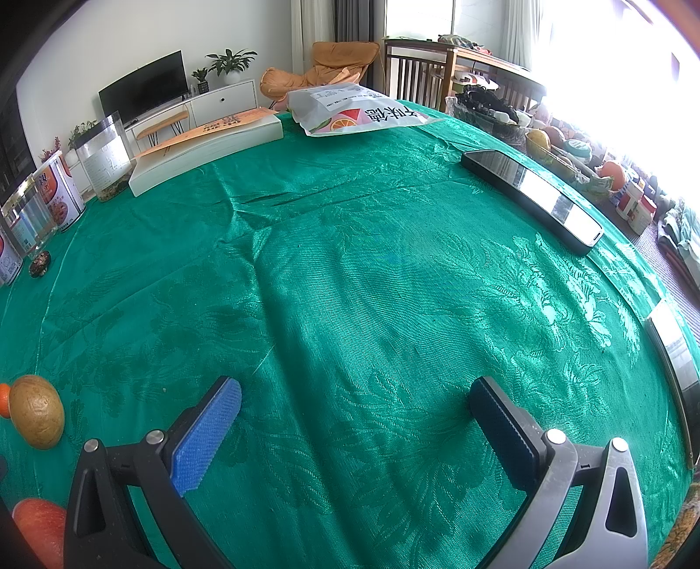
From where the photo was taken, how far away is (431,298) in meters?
0.141

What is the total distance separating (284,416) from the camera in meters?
0.105

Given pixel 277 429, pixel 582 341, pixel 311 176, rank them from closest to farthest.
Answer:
pixel 277 429 → pixel 582 341 → pixel 311 176

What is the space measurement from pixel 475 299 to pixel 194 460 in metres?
0.151

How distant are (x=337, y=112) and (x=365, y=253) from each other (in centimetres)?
20.7

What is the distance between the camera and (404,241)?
0.549ft

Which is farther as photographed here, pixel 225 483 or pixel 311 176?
pixel 311 176

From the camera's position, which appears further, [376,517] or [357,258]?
[357,258]

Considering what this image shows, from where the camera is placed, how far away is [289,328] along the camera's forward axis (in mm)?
130

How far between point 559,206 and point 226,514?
0.327 metres

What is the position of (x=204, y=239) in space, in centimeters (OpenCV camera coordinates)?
(-11.0, -4.5, 17.3)

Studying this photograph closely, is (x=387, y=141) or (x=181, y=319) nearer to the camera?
(x=181, y=319)

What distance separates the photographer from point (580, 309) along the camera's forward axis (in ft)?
0.446

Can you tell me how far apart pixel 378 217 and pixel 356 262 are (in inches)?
1.83

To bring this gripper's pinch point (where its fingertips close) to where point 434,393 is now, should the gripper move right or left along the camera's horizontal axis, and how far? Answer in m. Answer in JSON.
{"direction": "right", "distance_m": 0.034}

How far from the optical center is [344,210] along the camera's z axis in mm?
187

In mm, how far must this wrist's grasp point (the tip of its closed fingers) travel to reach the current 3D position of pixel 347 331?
22

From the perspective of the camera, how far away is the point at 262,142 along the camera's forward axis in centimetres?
27.8

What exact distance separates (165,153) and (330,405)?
350 mm

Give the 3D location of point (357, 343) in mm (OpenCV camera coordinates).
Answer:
(1, 20, 126)

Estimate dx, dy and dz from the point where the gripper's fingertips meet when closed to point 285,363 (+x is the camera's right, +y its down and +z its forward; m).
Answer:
(-0.033, -0.008, -0.010)

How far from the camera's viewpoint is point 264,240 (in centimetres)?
16.9

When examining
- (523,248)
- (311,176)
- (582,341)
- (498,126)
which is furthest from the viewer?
(498,126)

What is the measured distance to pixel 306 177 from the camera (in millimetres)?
219

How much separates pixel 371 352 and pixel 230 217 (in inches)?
5.89

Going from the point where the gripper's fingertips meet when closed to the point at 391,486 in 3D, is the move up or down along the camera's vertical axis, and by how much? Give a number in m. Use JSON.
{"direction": "down", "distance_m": 0.037}

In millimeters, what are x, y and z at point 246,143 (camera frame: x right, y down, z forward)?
(-131, -191, 268)
